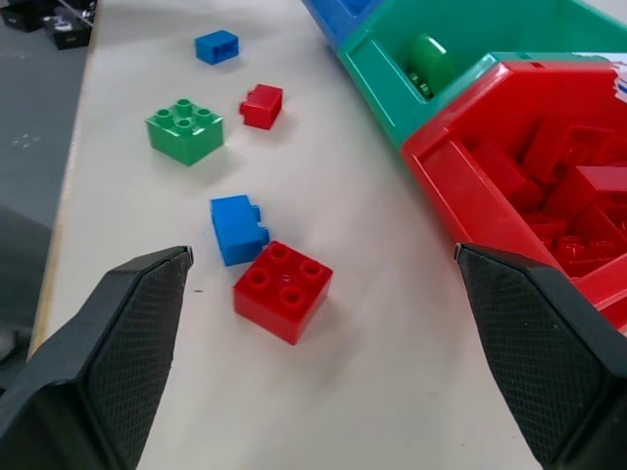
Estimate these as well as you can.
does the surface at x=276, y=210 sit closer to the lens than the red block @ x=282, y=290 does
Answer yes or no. No.
